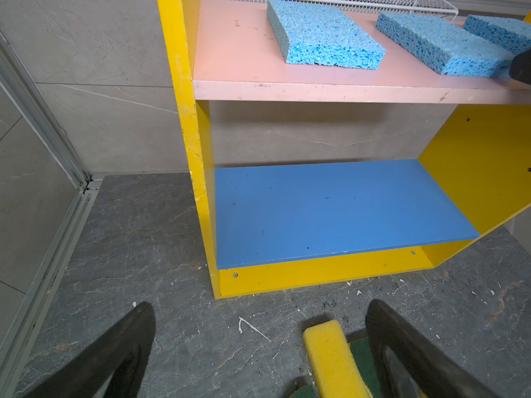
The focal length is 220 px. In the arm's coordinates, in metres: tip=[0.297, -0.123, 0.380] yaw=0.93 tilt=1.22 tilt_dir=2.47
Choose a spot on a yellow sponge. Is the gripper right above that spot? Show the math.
Yellow sponge: at (332, 359)
Going straight down, the gripper lands at: (241, 390)
Gap right in the image ≈ 0.151 m
Gap up in the image ≈ 0.035 m
Image right, in the arm's axes = (cos(yaw), sin(yaw)) = (cos(0.93), sin(0.93)) = (0.598, 0.802)
Image up, in the arm's axes = (-sin(yaw), cos(yaw)) = (-0.802, 0.598)
Move = gap right × image right + gap up × image up = 0.151 × (0.598, 0.802) + 0.035 × (-0.802, 0.598) = (0.062, 0.142) m
Target = tip + move = (0.297, -0.123) + (0.062, 0.142) = (0.359, 0.019) m
Length of the move = √(0.062² + 0.142²) = 0.155 m
Lined up (within 0.02 m)? 0.155 ≥ 0.02, so no
